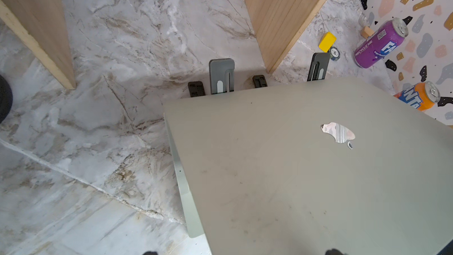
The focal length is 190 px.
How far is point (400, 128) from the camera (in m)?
0.226
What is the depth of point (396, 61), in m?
0.649
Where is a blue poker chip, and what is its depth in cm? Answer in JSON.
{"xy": [336, 57], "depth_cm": 53.7}
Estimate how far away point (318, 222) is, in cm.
12.1
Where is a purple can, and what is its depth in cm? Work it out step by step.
Position in the image: (393, 31)
Endpoints: (373, 34), (388, 53)
Span in pixels = √((388 − 373)² + (53 − 34)²) = 24 px
True span ≈ 6.1 cm
Distance from the camera = focal length × true span / span in pixels = 190 × 6.1 / 24 = 48.3 cm
